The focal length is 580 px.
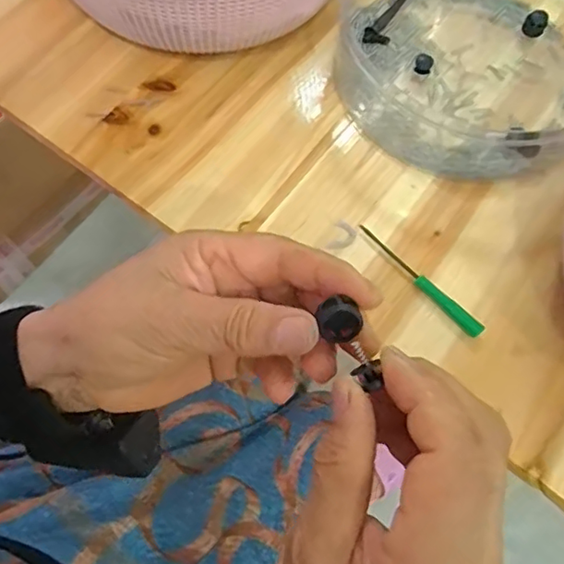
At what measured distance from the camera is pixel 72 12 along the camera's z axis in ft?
1.46

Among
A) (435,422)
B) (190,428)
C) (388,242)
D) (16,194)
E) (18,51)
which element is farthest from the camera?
(16,194)

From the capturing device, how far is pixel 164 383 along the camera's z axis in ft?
0.84

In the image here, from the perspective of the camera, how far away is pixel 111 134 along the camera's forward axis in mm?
400

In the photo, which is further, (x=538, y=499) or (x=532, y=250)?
(x=538, y=499)

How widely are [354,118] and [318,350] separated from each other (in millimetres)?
241

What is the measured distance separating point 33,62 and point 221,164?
168 mm

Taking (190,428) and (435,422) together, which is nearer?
(435,422)

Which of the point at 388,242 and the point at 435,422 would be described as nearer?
the point at 435,422

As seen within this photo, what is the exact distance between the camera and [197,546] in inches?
18.37

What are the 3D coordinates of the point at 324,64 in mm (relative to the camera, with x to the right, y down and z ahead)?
(32, -166, 436)

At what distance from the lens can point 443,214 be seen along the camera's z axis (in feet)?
1.27

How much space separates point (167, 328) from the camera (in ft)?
0.74

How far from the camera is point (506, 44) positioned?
1.485ft

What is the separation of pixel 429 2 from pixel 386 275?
0.806 ft

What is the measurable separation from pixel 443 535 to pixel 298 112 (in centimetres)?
31.7

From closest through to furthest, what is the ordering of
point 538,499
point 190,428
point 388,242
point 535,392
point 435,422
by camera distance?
1. point 435,422
2. point 535,392
3. point 388,242
4. point 190,428
5. point 538,499

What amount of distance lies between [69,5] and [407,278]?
1.111ft

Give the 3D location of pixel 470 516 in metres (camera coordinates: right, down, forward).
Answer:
(0.057, 0.071, 0.178)

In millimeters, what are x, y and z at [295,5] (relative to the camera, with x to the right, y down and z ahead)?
(9, -188, 389)

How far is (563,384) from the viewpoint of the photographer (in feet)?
1.13

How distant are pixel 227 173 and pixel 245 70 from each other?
9.4cm

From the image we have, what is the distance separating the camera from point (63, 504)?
430mm
